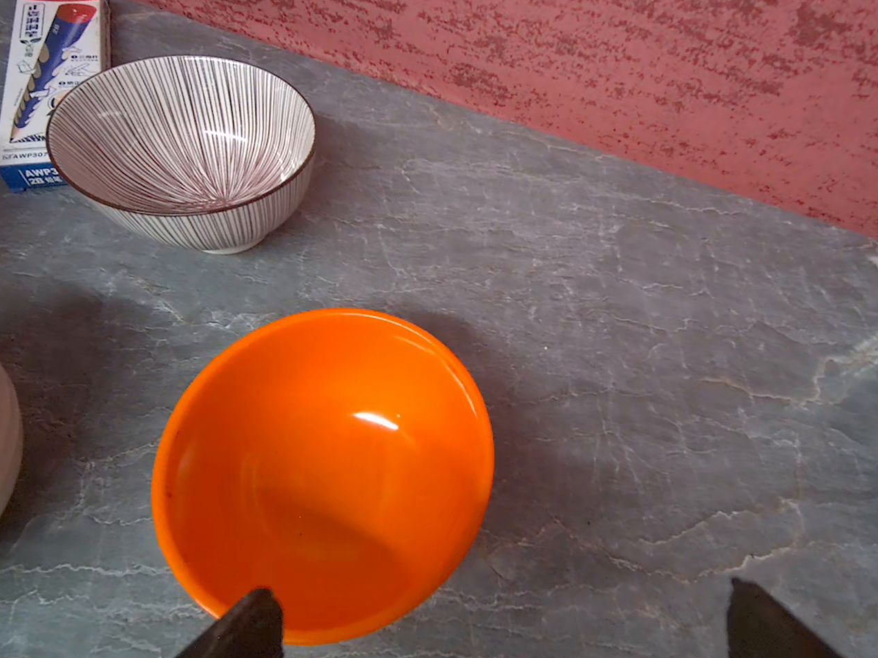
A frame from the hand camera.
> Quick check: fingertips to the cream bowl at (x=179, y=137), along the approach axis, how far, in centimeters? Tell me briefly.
Approximately 22.2 cm.
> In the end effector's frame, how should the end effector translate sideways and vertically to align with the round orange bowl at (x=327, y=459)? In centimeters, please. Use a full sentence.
It's 7.5 cm left and 4.2 cm down in the gripper's frame.
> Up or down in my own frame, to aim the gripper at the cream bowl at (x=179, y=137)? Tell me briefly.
Go up.
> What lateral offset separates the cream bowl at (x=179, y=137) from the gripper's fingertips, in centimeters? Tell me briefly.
My estimate is 18.2 cm left.
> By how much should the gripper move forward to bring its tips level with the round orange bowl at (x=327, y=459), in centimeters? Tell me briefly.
Estimated 9.8 cm.
